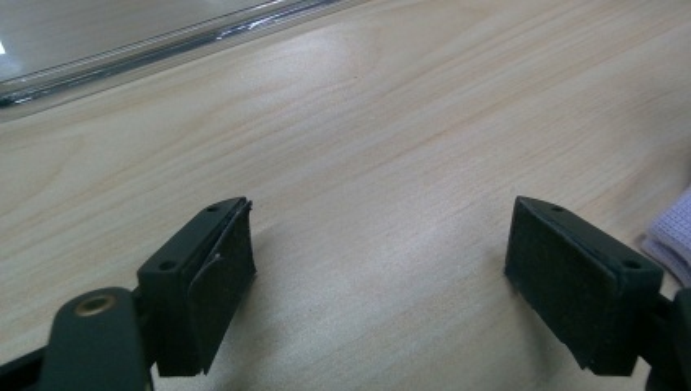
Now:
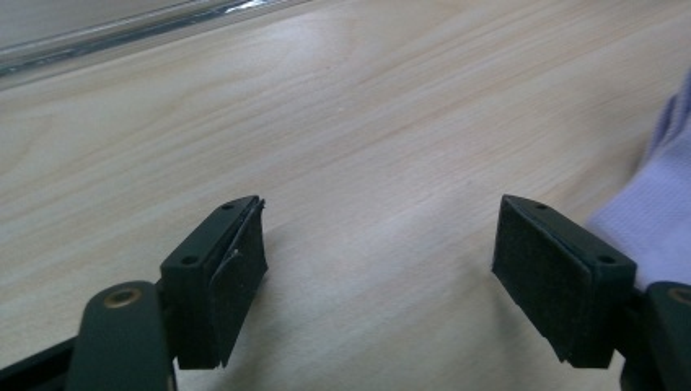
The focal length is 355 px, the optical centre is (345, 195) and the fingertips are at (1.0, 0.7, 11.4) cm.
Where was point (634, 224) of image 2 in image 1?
out of view
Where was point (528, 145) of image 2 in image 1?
[573, 148]
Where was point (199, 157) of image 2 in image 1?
[229, 171]
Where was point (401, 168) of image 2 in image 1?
[439, 176]
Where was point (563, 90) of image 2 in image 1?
[604, 89]
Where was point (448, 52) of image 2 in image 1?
[480, 56]
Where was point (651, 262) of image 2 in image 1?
out of view
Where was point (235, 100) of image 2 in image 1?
[263, 112]
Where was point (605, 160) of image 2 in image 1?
[659, 160]
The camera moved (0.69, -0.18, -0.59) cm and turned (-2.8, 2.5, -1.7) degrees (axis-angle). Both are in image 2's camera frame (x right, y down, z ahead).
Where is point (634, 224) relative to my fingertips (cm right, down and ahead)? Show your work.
In image 1: out of view, so can't triangulate
Estimated depth ~ 10.4 cm
Right of the camera = (x - centre x) * depth / focal length = (634 - 345) * 10.4 / 355 = 8.5 cm
Down from the camera = (y - centre y) * depth / focal length = (224 - 195) * 10.4 / 355 = 0.8 cm
Offset = (right, down, depth) - fingertips = (8.5, 0.8, 10.4) - (1.0, 0.7, 11.4) = (7.5, 0.1, -1.0) cm
Between the fingers? no
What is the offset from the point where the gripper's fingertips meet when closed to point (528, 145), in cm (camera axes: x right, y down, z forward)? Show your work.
In image 1: (573, 148)
Lens distortion: small
Without the rotation = (573, 148) rotated by (2.8, -2.5, 1.7) degrees = (555, 138)
Shift in x = 555 - 528 = 27 px
Pixels from centre = 555 - 345 = 210 px
Depth = (focal length * move right - pixels from centre * move ahead) / shift = (355 * 0.69 - 210 * (-0.59)) / 27 = (244.95 - (-123.9)) / 27 = 368.85 / 27 = 13.7 cm
Right of the camera = (x - centre x) * depth / focal length = (528 - 345) * 13.7 / 355 = 7.1 cm
Down from the camera = (y - centre y) * depth / focal length = (145 - 195) * 13.7 / 355 = -1.9 cm
Offset = (right, down, depth) - fingertips = (7.1, -1.9, 13.7) - (1.0, 0.7, 11.4) = (6.1, -2.6, 2.3) cm
Between the fingers? no
